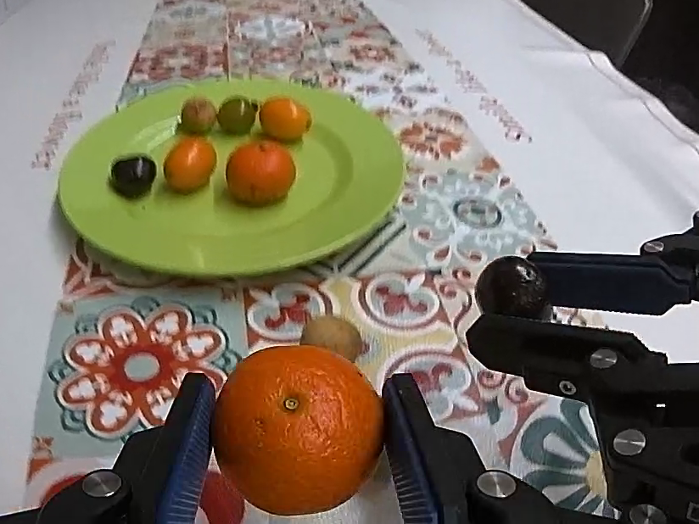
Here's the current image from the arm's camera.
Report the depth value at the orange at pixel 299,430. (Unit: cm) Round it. 10 centimeters.
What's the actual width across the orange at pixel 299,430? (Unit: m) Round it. 0.04 meters.
